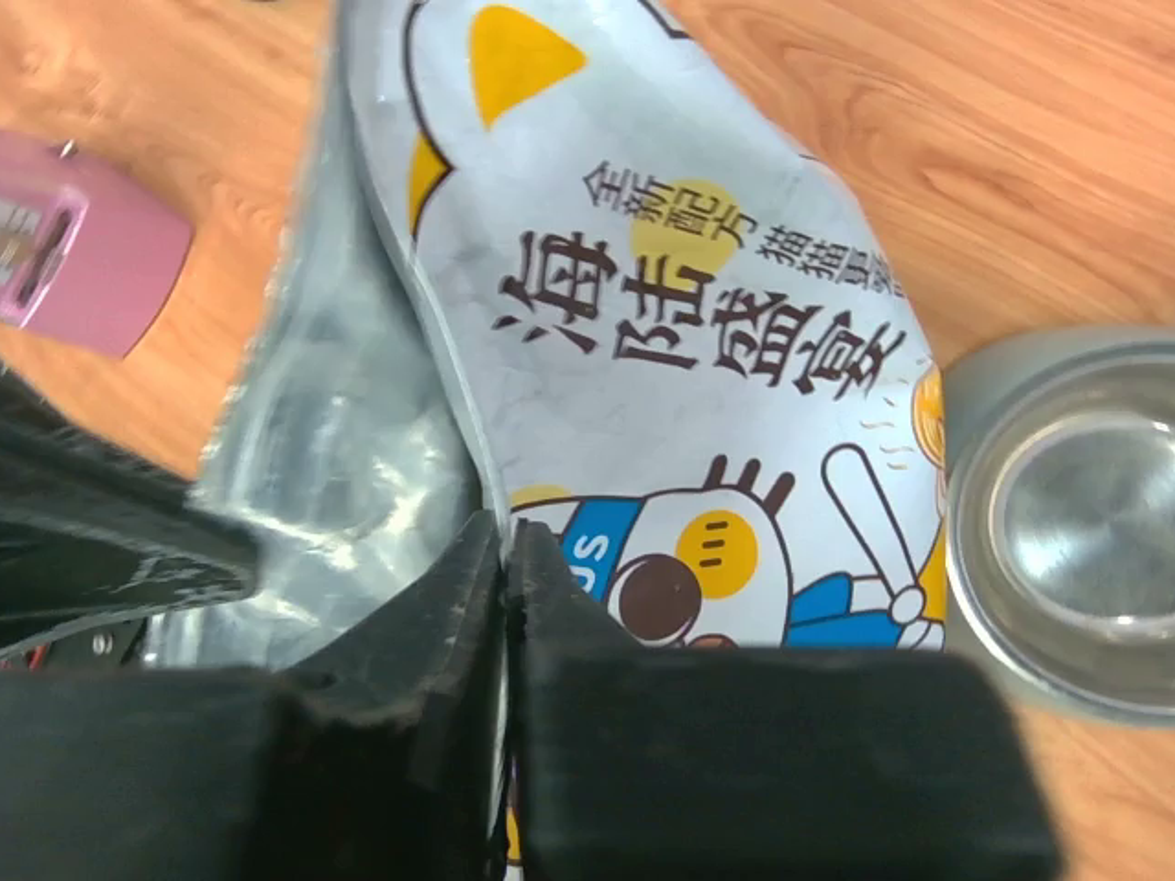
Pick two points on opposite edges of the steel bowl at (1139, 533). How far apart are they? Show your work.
Actual size ~ 12.8 cm
Edges: (1137, 347), (1137, 720)
Apparent size = 720 - 347 = 373 px
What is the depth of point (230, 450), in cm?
13.8
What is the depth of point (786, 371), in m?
0.192
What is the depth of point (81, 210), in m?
0.399
